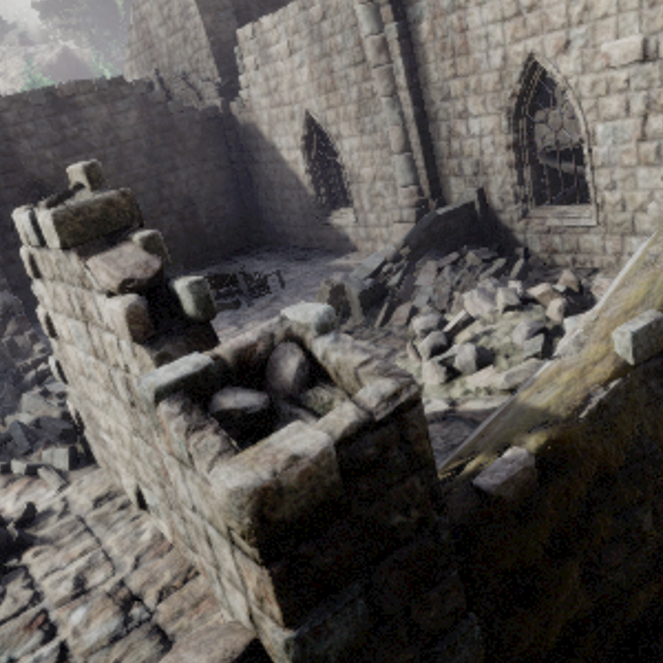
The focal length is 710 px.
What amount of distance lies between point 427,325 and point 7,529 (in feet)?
21.9

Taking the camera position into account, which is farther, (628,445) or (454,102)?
(454,102)

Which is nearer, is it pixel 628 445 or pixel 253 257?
pixel 628 445

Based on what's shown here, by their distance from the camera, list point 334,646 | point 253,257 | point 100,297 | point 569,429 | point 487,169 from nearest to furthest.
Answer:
point 334,646 → point 569,429 → point 100,297 → point 487,169 → point 253,257

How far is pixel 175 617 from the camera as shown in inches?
272

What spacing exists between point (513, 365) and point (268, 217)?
1606 centimetres

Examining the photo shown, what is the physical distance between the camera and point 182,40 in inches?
1011

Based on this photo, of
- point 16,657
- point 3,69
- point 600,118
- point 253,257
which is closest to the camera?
point 16,657

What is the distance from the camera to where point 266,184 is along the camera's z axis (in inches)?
944

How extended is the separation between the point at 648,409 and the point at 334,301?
8476 mm

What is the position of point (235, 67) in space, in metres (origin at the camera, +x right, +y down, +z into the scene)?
(-3.20, -8.96, 24.31)

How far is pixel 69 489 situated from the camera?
409 inches

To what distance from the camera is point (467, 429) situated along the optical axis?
8942 mm

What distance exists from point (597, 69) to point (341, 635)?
36.3 feet

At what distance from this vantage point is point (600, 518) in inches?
247

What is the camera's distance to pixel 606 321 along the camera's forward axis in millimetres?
6848

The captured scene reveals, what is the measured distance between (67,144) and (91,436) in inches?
576

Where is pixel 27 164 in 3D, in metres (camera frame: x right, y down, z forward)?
(-9.00, -4.97, 21.55)

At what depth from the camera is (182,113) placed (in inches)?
936

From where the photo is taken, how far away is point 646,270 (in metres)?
7.02

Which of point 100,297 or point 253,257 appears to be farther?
point 253,257

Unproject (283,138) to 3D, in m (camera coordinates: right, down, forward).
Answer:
(-1.40, -5.93, 21.89)

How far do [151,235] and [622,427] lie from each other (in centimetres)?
460
